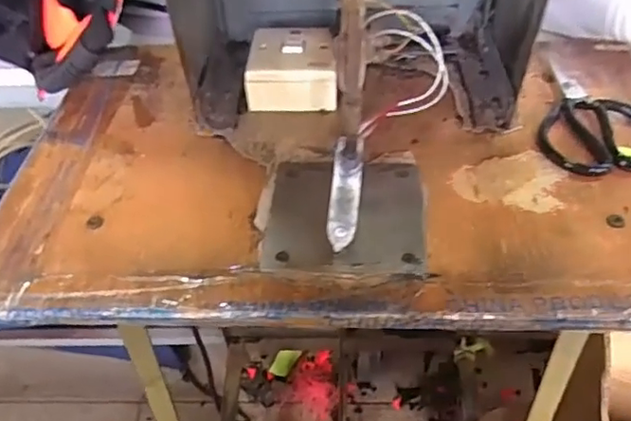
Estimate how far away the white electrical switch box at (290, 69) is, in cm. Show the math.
Opposite edges: (245, 69), (336, 69)
Real size ≈ 9.2 cm
Size in the image = 336 - 245 = 91 px
Focal length ≈ 580 px
Depth = focal length · real size / size in the image = 580 · 9.2 / 91 = 58.6 cm
